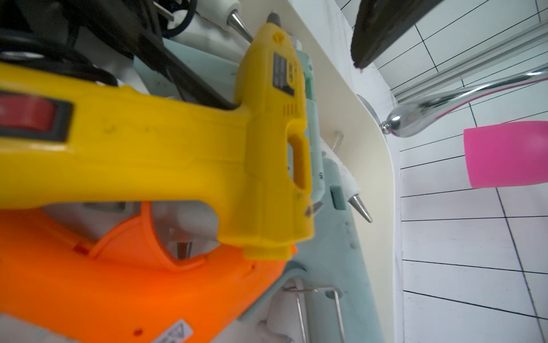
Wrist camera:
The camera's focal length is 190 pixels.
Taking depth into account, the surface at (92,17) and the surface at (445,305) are 46.3 cm apart.
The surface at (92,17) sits 6.1 cm from the camera.
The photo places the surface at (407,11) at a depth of 6.2 cm.
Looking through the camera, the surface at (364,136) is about 21.7 cm away.
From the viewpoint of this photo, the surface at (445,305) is 28.9 cm away.
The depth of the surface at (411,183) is 41.6 cm.
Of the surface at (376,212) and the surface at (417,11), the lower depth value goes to the surface at (417,11).
